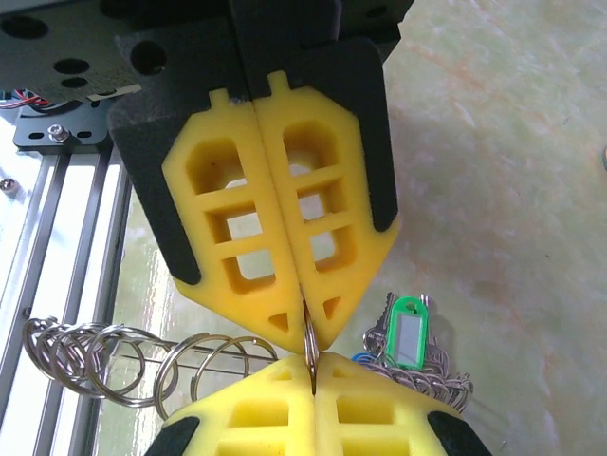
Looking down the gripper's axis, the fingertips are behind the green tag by 4.2 in.
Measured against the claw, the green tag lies right.
